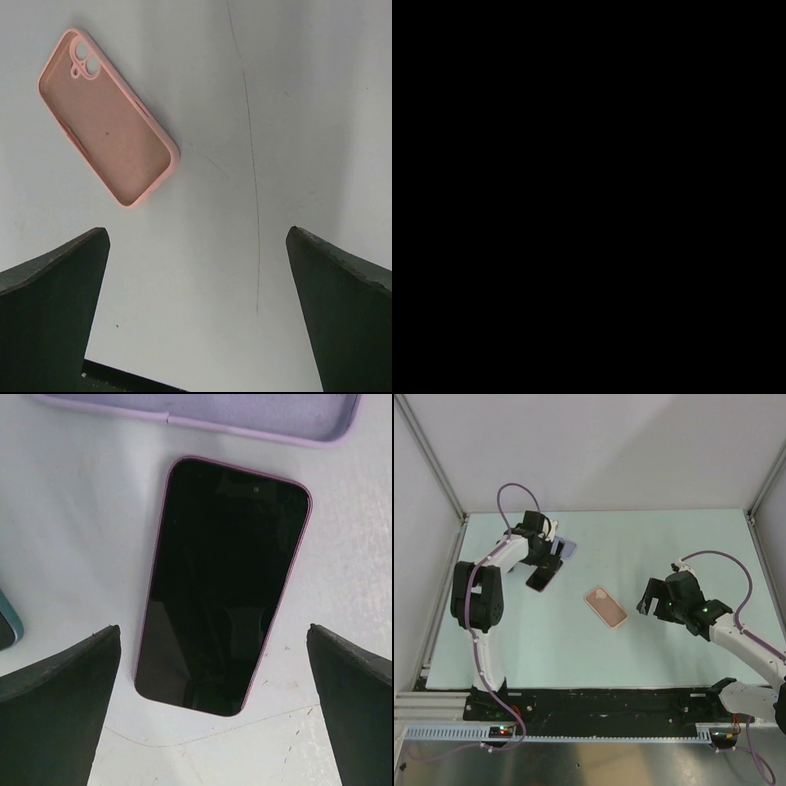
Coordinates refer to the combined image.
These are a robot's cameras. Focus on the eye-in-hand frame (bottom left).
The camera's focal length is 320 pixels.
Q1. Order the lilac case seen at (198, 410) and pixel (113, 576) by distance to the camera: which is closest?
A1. the lilac case seen at (198, 410)

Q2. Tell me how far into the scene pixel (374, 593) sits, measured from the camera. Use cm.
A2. about 17.1cm

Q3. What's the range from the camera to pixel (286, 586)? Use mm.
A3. about 174mm

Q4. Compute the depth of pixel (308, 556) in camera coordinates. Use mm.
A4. about 167mm

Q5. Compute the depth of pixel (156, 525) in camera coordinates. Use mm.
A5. about 169mm

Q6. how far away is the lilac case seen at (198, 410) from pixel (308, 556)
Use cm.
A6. about 8.9cm

